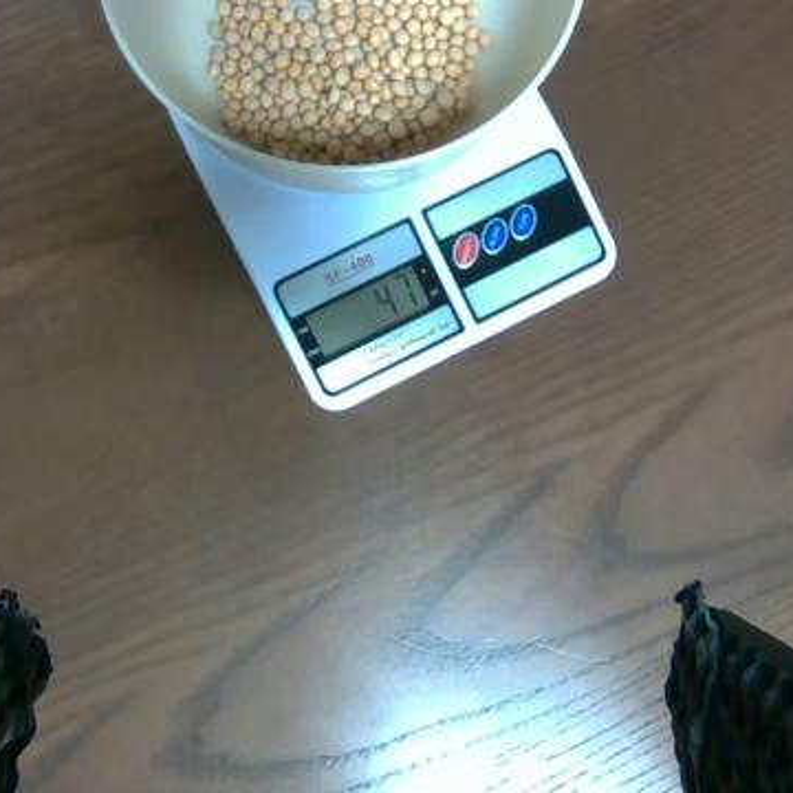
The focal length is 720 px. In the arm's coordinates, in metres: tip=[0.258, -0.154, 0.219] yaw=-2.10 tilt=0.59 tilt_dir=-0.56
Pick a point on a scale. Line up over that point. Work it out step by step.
Scale: at (399, 272)
Where the gripper would land: (350, 538)
Gap right in the picture ≈ 0.020 m
Gap up in the picture ≈ 0.116 m
Picture right, in the arm's axes = (cos(yaw), sin(yaw)) = (cos(-2.10), sin(-2.10)) = (-0.505, -0.863)
Picture up, in the arm's axes = (-sin(yaw), cos(yaw)) = (0.863, -0.505)
Move = gap right · picture right + gap up · picture up = 0.020 · (-0.505, -0.863) + 0.116 · (0.863, -0.505) = (0.090, -0.076) m
Goal = tip + move = (0.258, -0.154) + (0.090, -0.076) = (0.348, -0.230) m
Distance to move = √(0.090² + (-0.076)²) = 0.118 m
Lined up already (within 0.02 m)? 0.118 ≥ 0.02, so no
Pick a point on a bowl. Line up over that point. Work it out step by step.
Bowl: at (166, 47)
Where the gripper would land: (350, 538)
Gap right in the picture ≈ -0.072 m
Gap up in the picture ≈ 0.187 m
Picture right, in the arm's axes = (cos(yaw), sin(yaw)) = (cos(-2.10), sin(-2.10)) = (-0.505, -0.863)
Picture up, in the arm's axes = (-sin(yaw), cos(yaw)) = (0.863, -0.505)
Move = gap right · picture right + gap up · picture up = -0.072 · (-0.505, -0.863) + 0.187 · (0.863, -0.505) = (0.198, -0.032) m
Goal = tip + move = (0.258, -0.154) + (0.198, -0.032) = (0.456, -0.186) m
Distance to move = √(0.198² + (-0.032)²) = 0.201 m
Lined up already (within 0.02 m)? 0.201 ≥ 0.02, so no
